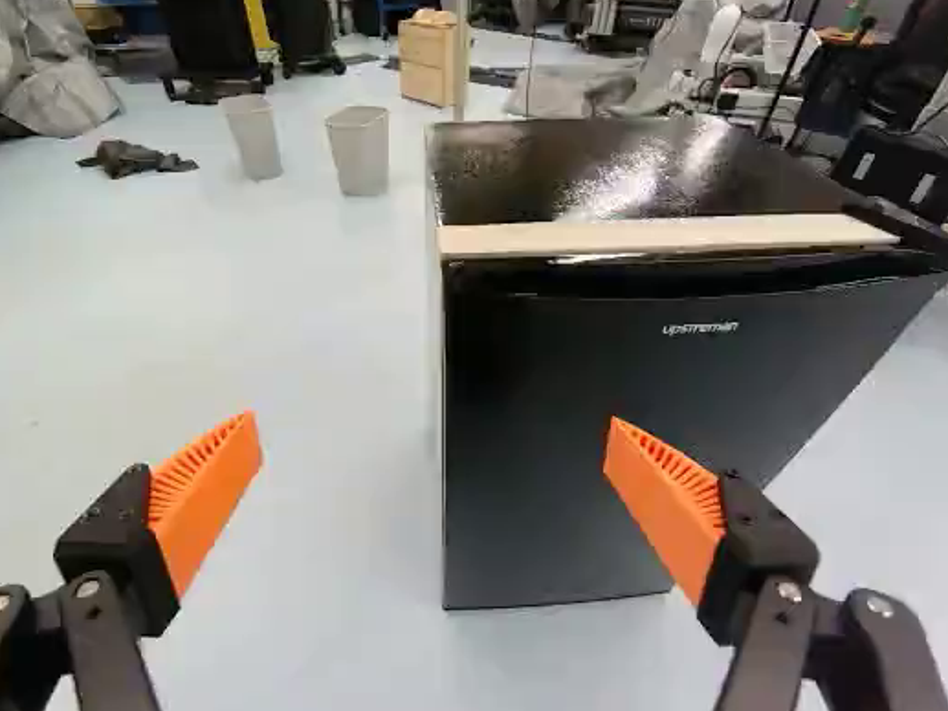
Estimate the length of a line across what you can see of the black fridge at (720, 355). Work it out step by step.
Physical size ≈ 46.5 cm
Opposite edges: (439, 366), (888, 349)
Size in the image = √((888 − 439)² + (366 − 349)²) = 449 px
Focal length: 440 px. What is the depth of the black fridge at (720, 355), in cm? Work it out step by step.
Depth = focal length × physical size / size in the image = 440 × 46.5 / 449 = 45.6 cm
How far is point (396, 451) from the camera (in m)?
1.15
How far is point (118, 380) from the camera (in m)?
1.34
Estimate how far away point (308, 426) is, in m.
1.21
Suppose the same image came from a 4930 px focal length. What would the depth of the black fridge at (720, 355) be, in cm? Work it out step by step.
Depth = focal length × physical size / size in the image = 4930 × 46.5 / 449 = 510.6 cm
